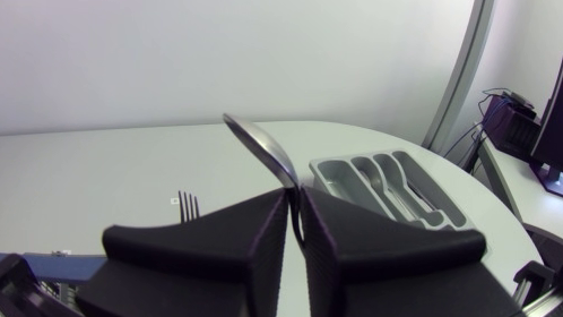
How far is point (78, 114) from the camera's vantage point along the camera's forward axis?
0.517 m

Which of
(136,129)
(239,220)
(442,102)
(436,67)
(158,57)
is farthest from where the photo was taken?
(436,67)

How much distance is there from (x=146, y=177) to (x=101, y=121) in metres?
0.257

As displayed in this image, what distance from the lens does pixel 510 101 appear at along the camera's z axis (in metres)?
0.790

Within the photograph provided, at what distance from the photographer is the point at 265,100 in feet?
2.313

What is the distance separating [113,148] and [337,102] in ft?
2.191

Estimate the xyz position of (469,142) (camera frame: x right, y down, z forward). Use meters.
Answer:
(1.108, -0.063, 1.219)

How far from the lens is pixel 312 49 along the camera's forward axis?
2.153 ft

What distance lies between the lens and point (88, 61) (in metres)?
0.457

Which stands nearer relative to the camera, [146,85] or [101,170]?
[101,170]

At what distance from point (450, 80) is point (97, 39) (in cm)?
98.5

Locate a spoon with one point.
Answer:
[263, 151]

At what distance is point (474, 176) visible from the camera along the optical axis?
1186mm

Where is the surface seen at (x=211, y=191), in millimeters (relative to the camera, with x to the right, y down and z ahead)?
(-133, 66, 477)

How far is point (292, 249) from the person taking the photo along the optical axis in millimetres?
404

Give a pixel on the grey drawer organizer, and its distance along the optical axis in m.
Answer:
[392,187], 0.559 m

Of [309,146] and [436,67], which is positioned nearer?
[309,146]

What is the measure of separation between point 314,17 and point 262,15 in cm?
14.5

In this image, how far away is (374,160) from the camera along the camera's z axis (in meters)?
0.571
